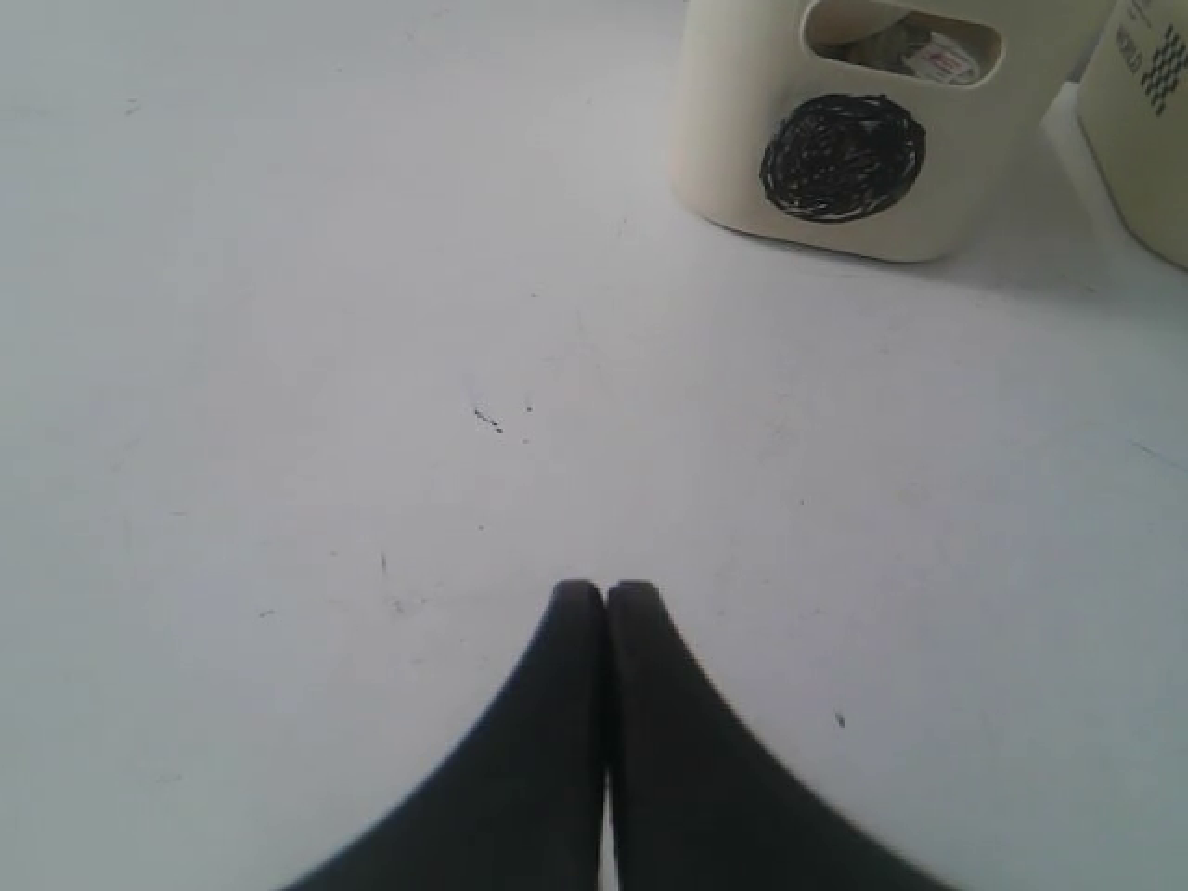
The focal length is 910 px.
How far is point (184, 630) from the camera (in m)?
0.233
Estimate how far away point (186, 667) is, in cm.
22.5
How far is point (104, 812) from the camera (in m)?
0.198
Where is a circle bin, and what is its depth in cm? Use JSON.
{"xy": [843, 156], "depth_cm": 36.6}
